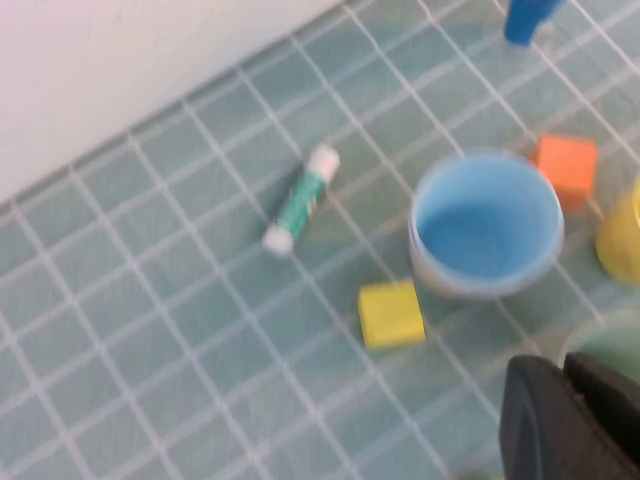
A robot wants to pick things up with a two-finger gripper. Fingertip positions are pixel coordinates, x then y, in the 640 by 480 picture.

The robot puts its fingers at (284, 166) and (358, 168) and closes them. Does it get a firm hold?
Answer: Yes

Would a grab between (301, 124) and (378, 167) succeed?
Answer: No

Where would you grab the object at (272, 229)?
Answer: [[278, 191], [328, 216]]

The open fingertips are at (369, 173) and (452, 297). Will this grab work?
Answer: No

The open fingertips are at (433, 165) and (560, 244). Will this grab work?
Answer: Yes

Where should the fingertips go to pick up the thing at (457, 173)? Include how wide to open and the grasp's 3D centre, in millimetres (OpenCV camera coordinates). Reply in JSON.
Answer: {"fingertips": [[412, 185], [547, 274]], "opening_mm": 90, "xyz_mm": [89, -10, 348]}

